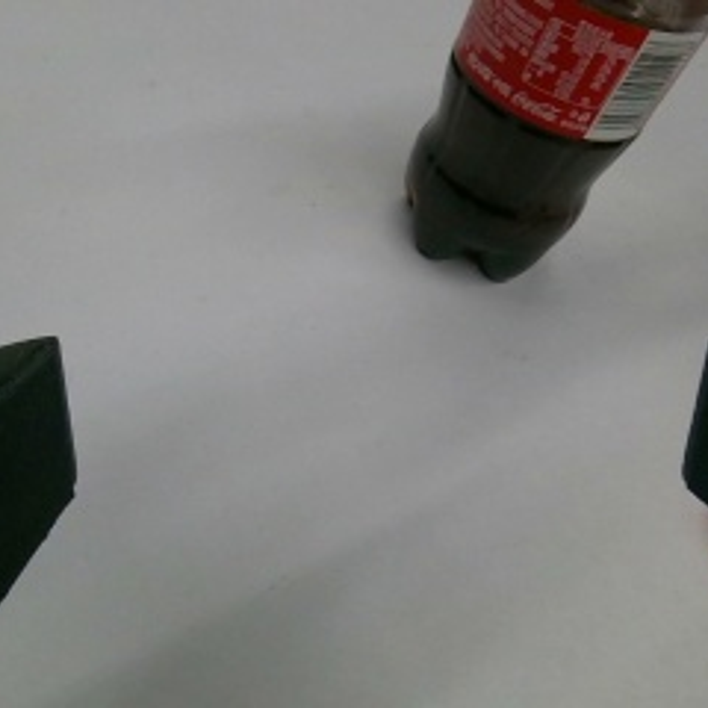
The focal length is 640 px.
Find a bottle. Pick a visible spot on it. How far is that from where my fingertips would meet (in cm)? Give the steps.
Where the fingertips would meet: pixel (391, 396), depth: about 11.4 cm
Bottle: pixel (564, 66), depth: about 16.3 cm
Ahead = object depth - fingertip depth = 16.3 - 11.4 = 4.9 cm
Right of the fingertips: about 4.9 cm
Down from the fingertips: about -8.1 cm
Straight-line distance = sqrt(ahead^2 + right^2 + down^2) = sqrt(4.9^2 + 4.9^2 + (-8.1)^2) = 10.7 cm
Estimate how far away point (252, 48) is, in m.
0.283
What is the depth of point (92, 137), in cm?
23.1
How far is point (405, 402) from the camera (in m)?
0.195
